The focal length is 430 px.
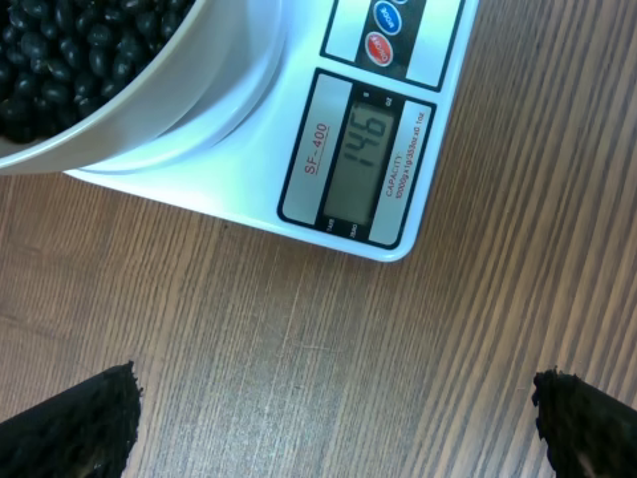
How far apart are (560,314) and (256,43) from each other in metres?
0.182

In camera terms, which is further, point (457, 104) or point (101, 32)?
point (457, 104)

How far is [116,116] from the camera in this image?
0.368 ft

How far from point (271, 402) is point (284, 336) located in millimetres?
33

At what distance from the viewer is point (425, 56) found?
18.5cm

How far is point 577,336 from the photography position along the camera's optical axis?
196mm

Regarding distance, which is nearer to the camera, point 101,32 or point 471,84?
point 101,32

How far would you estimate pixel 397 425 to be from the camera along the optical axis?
0.204 meters

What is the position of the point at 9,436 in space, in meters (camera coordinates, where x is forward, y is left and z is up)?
(0.066, 0.045, -0.029)

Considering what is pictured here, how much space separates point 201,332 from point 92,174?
0.086 meters

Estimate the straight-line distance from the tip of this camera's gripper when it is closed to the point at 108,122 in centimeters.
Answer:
8.8

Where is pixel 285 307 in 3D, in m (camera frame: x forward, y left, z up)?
(0.208, 0.015, -0.033)

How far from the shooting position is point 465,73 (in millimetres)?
200

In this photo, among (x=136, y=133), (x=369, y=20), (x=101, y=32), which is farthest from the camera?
(x=369, y=20)

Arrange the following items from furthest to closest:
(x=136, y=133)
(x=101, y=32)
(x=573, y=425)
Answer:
1. (x=101, y=32)
2. (x=136, y=133)
3. (x=573, y=425)

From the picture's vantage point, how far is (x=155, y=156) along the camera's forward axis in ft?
0.591

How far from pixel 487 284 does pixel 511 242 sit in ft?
0.076

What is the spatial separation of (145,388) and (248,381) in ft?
0.167

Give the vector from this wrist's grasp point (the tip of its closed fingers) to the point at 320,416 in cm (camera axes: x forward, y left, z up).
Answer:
(11.2, 0.5, -5.1)

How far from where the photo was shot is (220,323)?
0.211 meters

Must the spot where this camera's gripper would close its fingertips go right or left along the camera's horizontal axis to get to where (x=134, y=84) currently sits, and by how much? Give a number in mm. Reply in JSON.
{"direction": "left", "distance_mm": 51}

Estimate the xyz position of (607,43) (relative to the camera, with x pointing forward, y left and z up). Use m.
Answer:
(0.194, -0.137, 0.093)

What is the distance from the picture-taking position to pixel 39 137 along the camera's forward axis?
17.2 centimetres

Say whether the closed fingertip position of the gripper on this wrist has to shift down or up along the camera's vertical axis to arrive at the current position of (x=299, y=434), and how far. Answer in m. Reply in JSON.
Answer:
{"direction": "down", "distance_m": 0.060}

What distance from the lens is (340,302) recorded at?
206 mm

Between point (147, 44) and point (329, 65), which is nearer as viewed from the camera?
point (147, 44)
